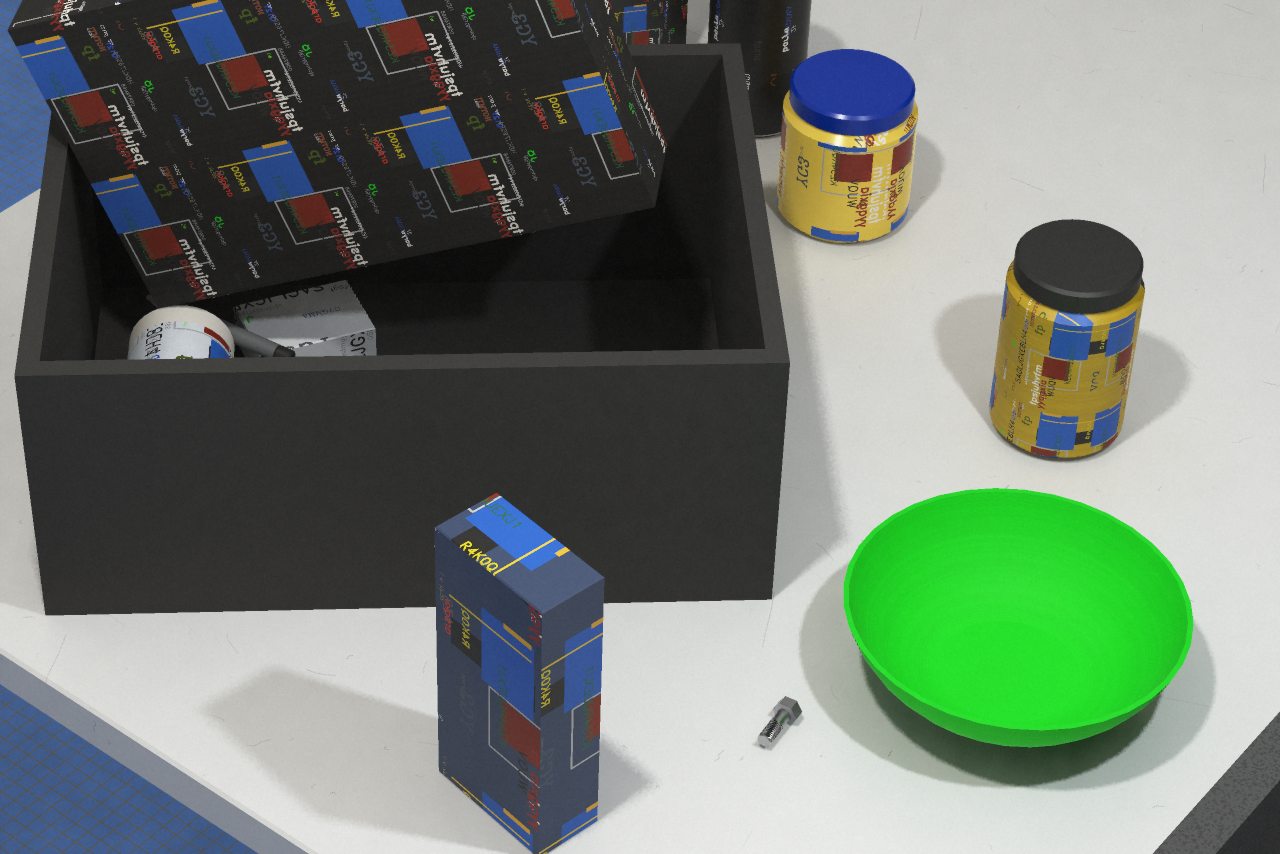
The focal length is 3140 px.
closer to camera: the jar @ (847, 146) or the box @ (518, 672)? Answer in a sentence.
Between the box @ (518, 672) and the jar @ (847, 146), the nearer to the camera turns out to be the box.
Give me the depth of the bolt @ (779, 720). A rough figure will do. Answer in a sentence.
Measured from the camera, the bolt @ (779, 720) is 166 cm away.
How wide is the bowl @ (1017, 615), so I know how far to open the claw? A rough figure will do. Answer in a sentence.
The span of the bowl @ (1017, 615) from edge to edge is 18 cm.
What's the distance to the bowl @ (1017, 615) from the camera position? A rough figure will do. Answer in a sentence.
Relative to the camera, the bowl @ (1017, 615) sits at a depth of 174 cm.
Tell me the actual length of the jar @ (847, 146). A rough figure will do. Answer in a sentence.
Physically, the jar @ (847, 146) is about 12 cm in length.
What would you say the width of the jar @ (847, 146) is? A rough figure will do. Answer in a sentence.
The span of the jar @ (847, 146) from edge to edge is 8 cm.
